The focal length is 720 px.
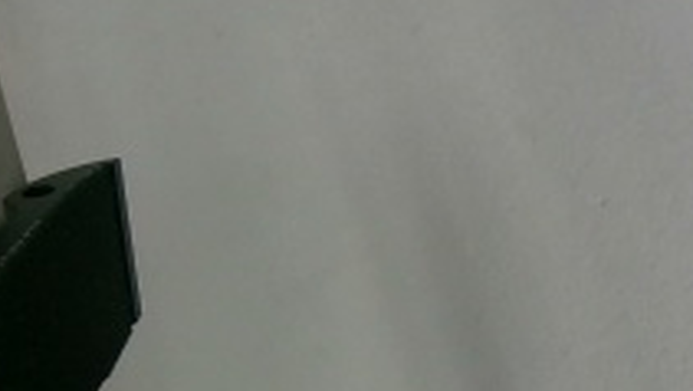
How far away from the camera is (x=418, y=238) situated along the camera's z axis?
8.57 inches

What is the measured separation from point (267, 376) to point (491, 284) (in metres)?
0.072

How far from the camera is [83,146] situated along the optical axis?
239mm

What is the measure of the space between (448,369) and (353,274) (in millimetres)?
39

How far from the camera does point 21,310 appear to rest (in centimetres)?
7.3

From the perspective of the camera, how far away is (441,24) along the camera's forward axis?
8.93 inches

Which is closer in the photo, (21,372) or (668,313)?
(21,372)

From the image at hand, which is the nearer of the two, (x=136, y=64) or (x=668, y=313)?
(x=668, y=313)

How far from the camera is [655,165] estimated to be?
21.0 centimetres

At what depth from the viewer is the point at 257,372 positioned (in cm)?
21.9

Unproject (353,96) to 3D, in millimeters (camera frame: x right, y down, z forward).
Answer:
(2, -32, 228)

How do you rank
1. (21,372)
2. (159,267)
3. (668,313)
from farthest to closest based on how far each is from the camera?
(159,267), (668,313), (21,372)

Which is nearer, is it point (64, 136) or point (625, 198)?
point (625, 198)

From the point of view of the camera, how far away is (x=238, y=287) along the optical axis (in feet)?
0.735

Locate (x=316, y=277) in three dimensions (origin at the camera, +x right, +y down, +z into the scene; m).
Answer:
(-0.009, 0.025, 0.221)

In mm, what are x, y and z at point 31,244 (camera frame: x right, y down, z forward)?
(-32, 5, 75)

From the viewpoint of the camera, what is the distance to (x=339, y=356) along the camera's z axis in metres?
0.216

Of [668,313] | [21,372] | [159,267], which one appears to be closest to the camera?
[21,372]

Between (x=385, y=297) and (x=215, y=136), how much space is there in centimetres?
7.5

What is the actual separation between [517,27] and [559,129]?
0.036 m

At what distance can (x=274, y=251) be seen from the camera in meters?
0.224

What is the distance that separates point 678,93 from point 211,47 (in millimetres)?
150

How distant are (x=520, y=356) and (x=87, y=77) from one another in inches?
6.55
